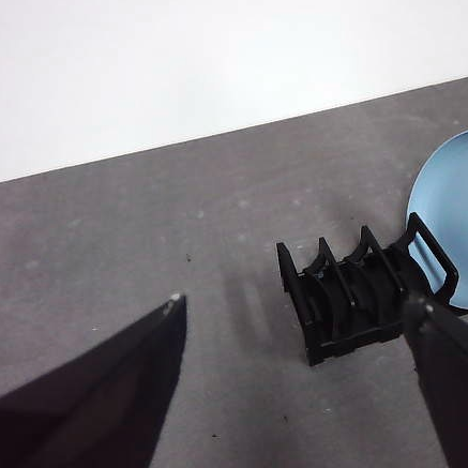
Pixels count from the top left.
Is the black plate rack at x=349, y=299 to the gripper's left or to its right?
right
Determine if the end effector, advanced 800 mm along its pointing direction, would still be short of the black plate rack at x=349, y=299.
no
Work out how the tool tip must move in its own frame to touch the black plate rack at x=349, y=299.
right: 54 mm, down: 190 mm, forward: 325 mm
